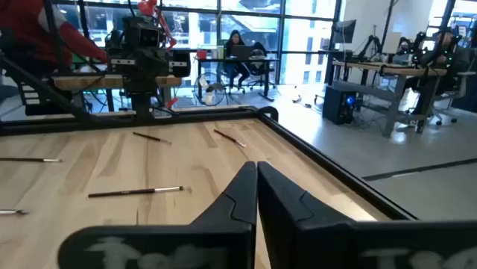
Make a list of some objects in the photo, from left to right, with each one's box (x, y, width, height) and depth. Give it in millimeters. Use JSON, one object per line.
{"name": "wooden desk", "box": [0, 119, 387, 150], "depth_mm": 541}
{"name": "black fan", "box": [194, 72, 32, 34], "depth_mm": 4102}
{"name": "black desk", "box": [198, 58, 81, 44], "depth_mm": 4560}
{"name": "laptop", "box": [231, 45, 22, 15], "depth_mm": 4336}
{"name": "black office chair", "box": [247, 48, 30, 42], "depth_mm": 4607}
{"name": "black computer tower", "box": [323, 86, 33, 39], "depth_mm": 3361}
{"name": "wooden desk", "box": [330, 61, 116, 76], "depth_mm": 3021}
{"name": "black monitor", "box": [332, 20, 24, 23], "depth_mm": 3825}
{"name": "black office chair", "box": [432, 49, 45, 77], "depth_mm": 3357}

